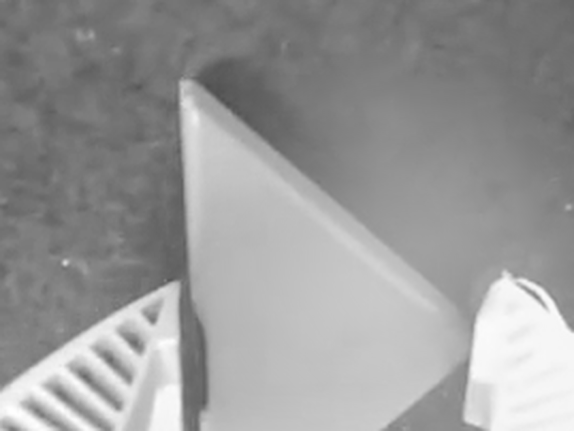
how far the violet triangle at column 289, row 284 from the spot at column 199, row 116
Approximately 22 mm.
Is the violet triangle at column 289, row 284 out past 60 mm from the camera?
Yes
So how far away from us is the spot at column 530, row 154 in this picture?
Somewhere near 111 mm.
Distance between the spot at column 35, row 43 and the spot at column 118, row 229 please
About 24 mm.
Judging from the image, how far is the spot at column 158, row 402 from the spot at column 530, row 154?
Estimated: 50 mm.
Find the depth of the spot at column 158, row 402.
Roughly 107 mm from the viewpoint.
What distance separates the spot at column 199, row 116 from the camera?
It's about 103 mm away.
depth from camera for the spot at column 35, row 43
It's roughly 102 mm from the lens.
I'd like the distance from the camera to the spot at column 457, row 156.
I'd estimate 110 mm.
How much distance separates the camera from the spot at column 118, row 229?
113 mm from the camera.
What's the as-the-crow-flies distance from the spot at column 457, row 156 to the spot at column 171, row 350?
I'd say 39 mm.
